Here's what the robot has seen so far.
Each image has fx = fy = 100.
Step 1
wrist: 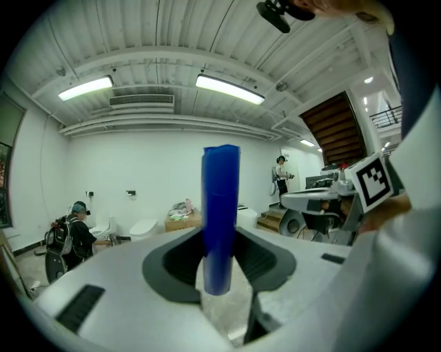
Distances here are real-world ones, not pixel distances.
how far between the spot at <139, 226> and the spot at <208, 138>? 2.4 metres.
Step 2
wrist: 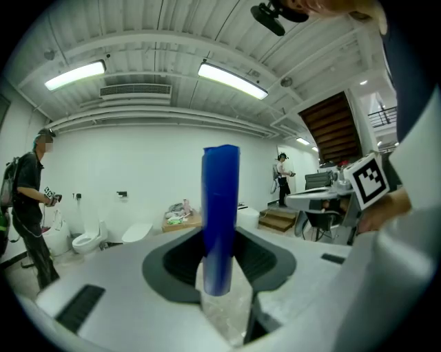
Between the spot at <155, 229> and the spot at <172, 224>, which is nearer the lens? The spot at <172, 224>.
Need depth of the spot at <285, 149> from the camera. 3.8 metres.
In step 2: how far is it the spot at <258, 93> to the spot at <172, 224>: 2.3 metres.
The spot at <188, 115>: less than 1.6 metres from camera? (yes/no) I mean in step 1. No.
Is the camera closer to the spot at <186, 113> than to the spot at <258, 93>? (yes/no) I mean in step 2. No.
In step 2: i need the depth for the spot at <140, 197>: 1.6 metres.
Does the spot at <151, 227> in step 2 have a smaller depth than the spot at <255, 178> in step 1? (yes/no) Yes.
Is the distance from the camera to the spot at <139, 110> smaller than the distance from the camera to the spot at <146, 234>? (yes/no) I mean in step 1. No.
